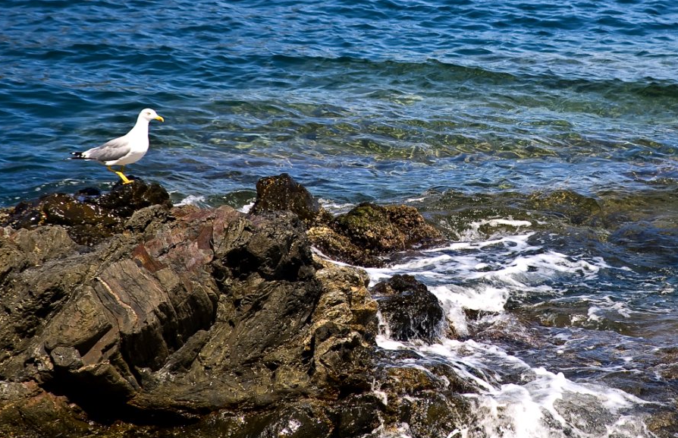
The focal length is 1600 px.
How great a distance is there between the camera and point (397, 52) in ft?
115

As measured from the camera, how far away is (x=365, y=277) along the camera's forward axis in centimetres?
1314

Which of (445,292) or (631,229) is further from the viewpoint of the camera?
(631,229)

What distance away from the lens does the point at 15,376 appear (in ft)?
32.6

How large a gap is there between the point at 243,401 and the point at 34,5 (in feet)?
97.3

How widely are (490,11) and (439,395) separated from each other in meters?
31.8

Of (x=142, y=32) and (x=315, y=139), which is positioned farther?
(x=142, y=32)

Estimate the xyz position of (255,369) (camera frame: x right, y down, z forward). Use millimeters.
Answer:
(-566, 1023, 10913)

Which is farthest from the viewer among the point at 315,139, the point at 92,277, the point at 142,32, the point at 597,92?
the point at 142,32

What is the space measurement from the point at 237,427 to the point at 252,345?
2.95 ft

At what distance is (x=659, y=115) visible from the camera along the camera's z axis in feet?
94.5

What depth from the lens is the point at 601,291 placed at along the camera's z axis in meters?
15.5

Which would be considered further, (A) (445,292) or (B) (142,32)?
(B) (142,32)

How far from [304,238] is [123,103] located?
16.9 metres

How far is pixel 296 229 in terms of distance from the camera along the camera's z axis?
38.8 feet

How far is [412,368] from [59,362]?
2.90 metres

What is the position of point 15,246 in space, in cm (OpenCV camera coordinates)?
(-228, 19, 1128)

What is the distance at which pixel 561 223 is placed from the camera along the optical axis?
62.4ft

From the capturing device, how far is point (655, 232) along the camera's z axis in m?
18.4

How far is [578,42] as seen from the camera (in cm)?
3734

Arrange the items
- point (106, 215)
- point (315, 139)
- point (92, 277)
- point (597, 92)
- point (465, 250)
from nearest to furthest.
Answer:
point (92, 277), point (106, 215), point (465, 250), point (315, 139), point (597, 92)

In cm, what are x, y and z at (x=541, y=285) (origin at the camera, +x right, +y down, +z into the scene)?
(201, 66, 1587)

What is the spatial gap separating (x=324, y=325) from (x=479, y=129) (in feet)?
50.8
